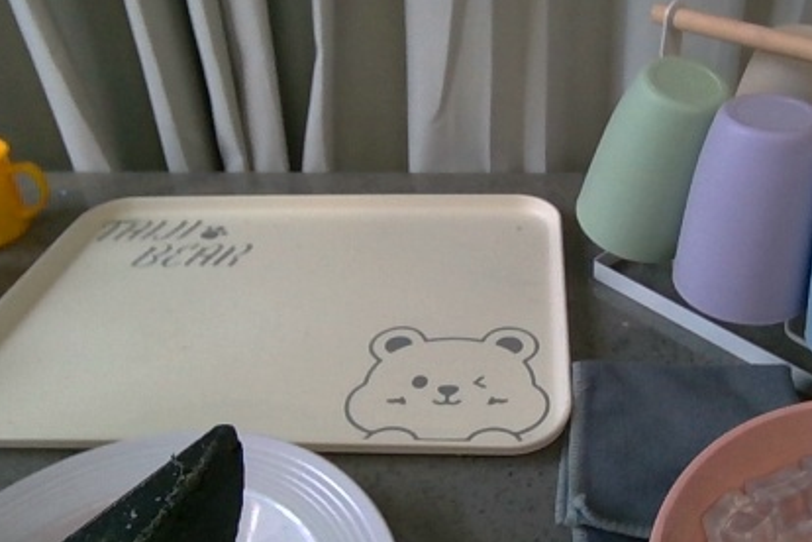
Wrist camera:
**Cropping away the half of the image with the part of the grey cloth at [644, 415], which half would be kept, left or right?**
Left

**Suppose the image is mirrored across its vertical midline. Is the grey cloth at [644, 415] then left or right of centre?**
Left

